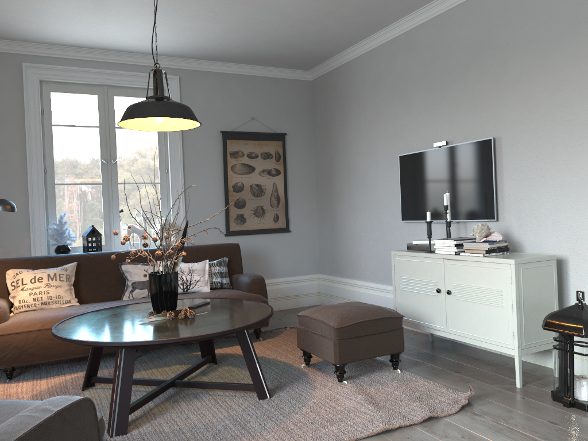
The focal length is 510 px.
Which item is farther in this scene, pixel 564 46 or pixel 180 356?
pixel 180 356

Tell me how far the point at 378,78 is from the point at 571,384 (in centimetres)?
319

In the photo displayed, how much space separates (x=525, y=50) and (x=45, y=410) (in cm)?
346

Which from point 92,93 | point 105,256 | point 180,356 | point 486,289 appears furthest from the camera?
point 92,93

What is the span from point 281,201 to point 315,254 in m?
0.78

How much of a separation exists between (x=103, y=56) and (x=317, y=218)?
9.43 feet

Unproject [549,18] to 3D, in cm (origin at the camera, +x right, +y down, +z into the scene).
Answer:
(165, -128, 328)

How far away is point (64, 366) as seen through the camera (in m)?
3.84

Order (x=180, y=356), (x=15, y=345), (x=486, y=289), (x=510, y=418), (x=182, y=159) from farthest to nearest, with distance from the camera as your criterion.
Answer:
(x=182, y=159) > (x=180, y=356) > (x=15, y=345) > (x=486, y=289) > (x=510, y=418)

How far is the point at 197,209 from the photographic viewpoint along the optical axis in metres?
5.38

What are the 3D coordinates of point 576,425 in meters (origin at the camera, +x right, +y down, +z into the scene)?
(1.36, 1.01, 2.46)

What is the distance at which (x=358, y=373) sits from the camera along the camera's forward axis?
3.35 meters

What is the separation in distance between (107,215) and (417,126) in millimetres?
3069

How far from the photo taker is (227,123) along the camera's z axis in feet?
18.2

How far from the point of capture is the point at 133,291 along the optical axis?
167 inches

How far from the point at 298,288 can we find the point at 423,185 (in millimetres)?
2158

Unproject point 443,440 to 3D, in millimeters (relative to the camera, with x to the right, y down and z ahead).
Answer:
(695, 1036, 2365)

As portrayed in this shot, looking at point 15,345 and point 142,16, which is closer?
point 15,345

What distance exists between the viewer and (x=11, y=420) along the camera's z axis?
1.43 metres

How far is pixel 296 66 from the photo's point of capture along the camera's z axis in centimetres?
575

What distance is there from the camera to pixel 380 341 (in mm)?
3231

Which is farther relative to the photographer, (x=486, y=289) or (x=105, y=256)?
(x=105, y=256)

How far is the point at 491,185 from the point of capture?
3.70 m
